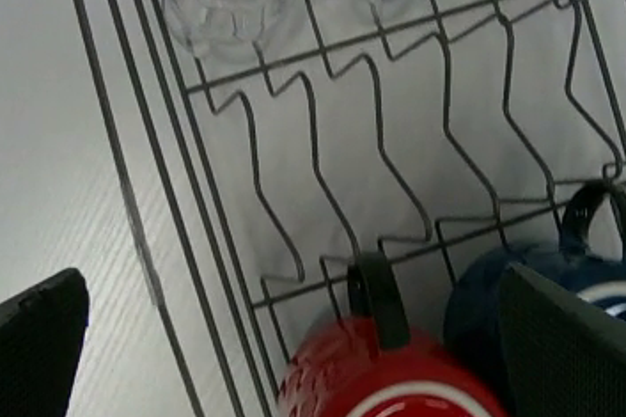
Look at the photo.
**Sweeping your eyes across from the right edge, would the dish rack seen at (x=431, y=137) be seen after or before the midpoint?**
Before

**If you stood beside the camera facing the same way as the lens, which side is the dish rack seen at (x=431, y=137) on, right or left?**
Right

